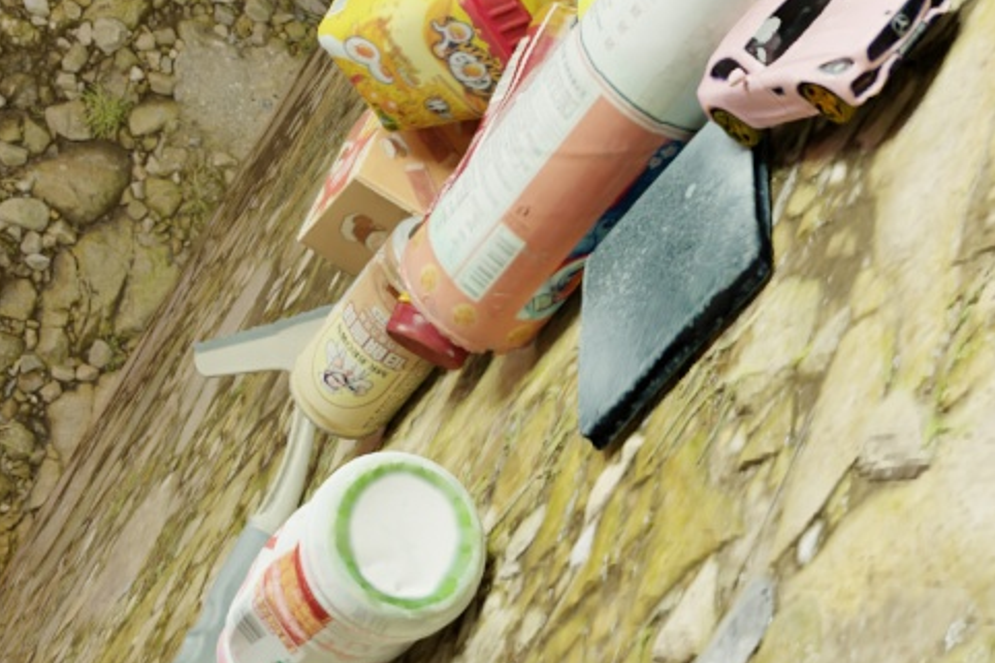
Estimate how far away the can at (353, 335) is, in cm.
94.5
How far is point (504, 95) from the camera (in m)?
0.851
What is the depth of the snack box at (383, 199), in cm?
107.9
